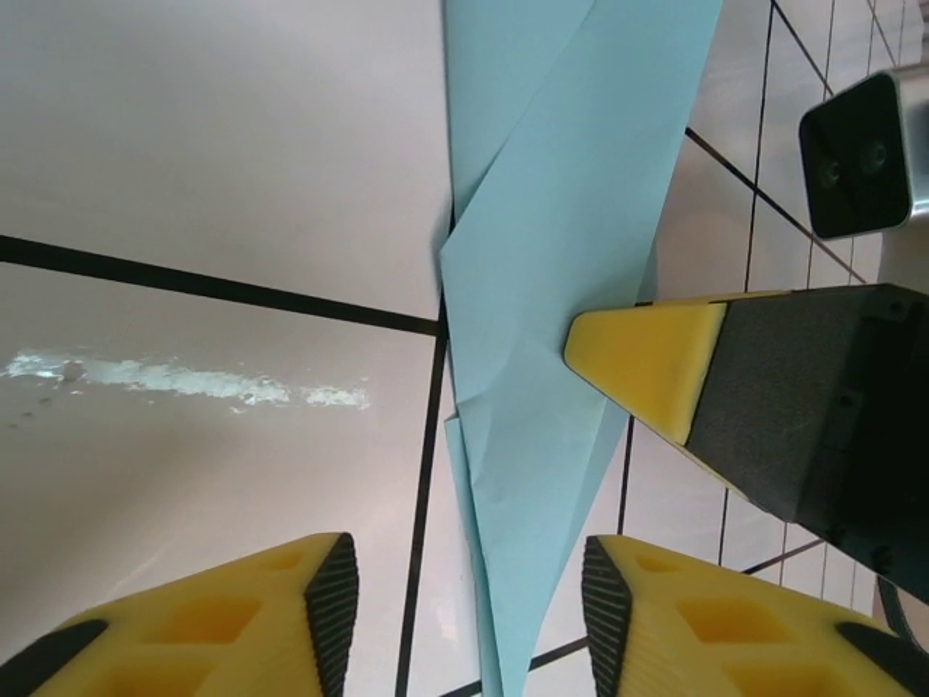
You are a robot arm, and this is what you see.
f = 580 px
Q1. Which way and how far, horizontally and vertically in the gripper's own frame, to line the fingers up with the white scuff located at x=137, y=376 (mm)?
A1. In gripper coordinates, pointing the fingers straight at the white scuff located at x=137, y=376 calls for a shift of 58 mm to the left and 24 mm up.

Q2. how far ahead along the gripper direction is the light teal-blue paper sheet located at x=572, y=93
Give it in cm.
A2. Approx. 12 cm.

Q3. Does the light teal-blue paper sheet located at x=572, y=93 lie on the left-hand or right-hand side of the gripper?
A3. Right, that's it.

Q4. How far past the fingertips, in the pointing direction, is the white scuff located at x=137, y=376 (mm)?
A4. 19 mm or so.

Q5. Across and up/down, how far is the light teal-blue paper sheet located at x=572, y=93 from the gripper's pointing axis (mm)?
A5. Move the gripper 31 mm to the right and 65 mm up.

